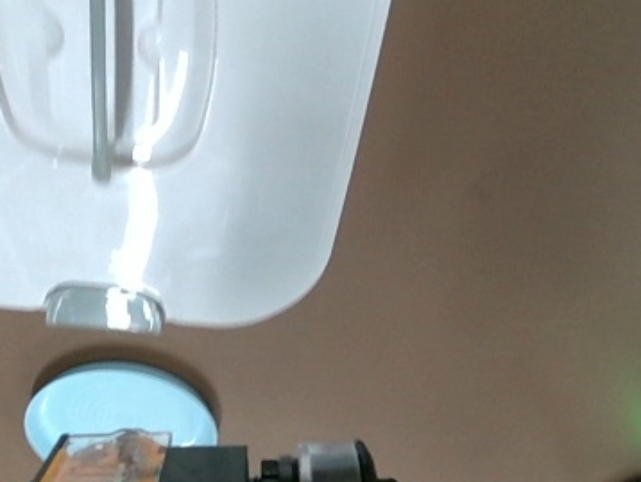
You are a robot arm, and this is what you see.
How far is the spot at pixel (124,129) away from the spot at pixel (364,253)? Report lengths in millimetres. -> 290
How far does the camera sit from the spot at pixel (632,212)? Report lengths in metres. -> 0.561
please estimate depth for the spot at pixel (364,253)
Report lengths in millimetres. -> 568
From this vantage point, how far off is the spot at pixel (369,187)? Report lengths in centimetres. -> 53.2
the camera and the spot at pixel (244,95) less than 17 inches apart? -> Yep
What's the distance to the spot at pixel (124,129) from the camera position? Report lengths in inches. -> 12.4
